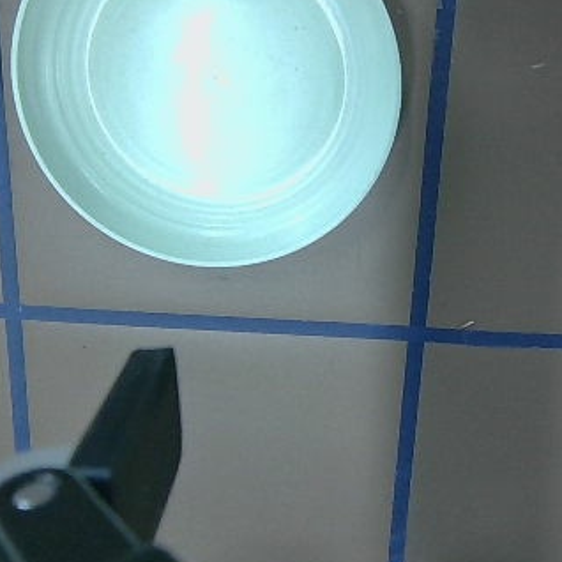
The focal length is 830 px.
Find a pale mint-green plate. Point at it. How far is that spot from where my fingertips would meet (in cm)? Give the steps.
Where the fingertips would meet: pixel (424, 362), depth ≈ 15.9 cm
Pale mint-green plate: pixel (204, 62), depth ≈ 42.9 cm
Forward = object depth − fingertip depth = 42.9 − 15.9 = 27.0 cm
Right of the fingertips ≈ -9.5 cm
Down from the fingertips ≈ -9.0 cm
Straight-line distance = √(forward² + right² + down²) = √(27.0² + (-9.5)² + (-9.0)²) = 30.0 cm
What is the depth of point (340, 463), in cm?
51.4
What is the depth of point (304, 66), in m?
0.429
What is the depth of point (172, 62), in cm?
42.9
